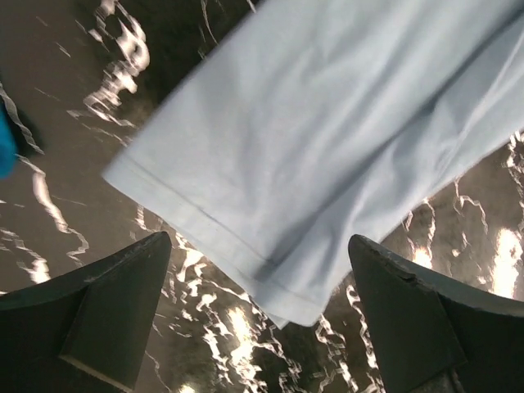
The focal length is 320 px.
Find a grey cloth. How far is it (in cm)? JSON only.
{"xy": [336, 110], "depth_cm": 23.4}
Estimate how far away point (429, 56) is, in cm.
22.6
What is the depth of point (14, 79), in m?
0.200
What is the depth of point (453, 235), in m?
0.307
